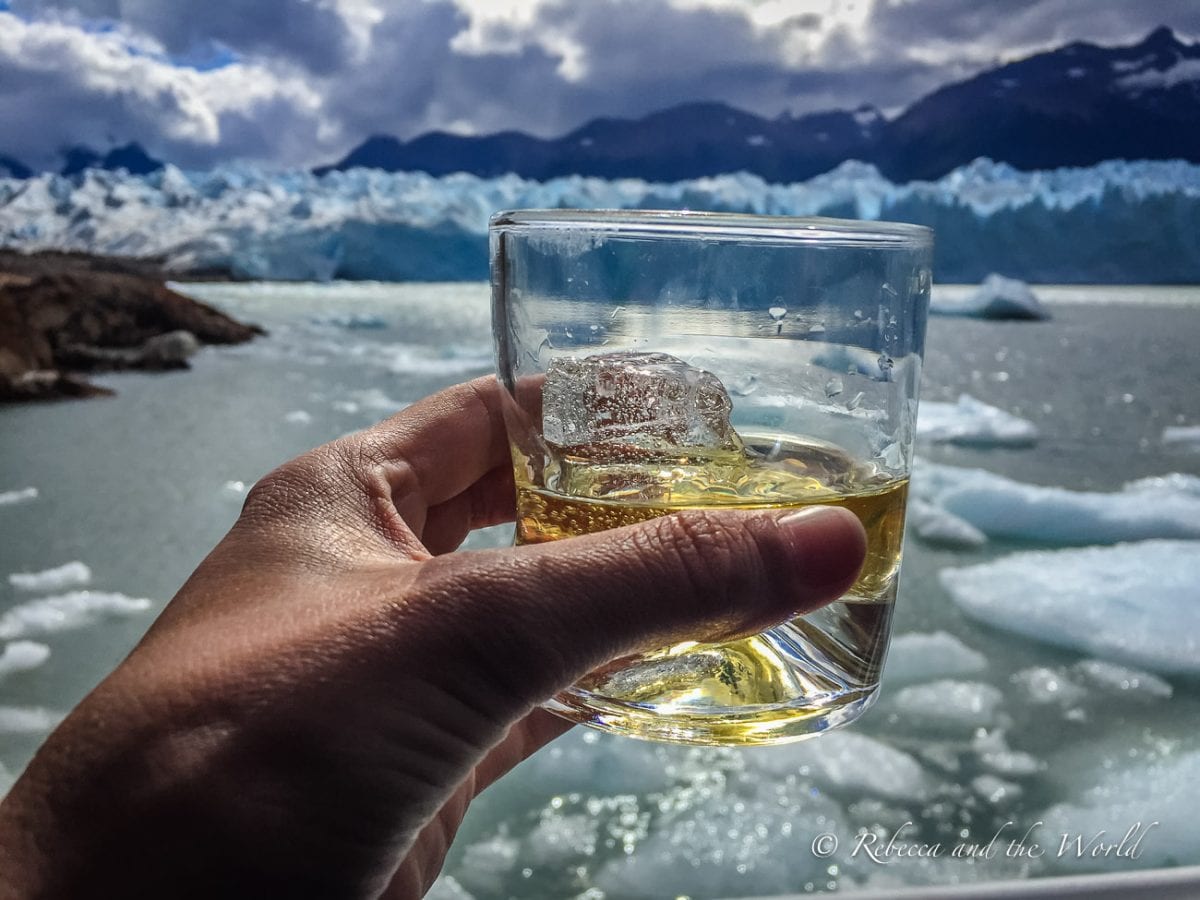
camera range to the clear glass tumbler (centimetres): 25
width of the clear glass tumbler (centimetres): 7
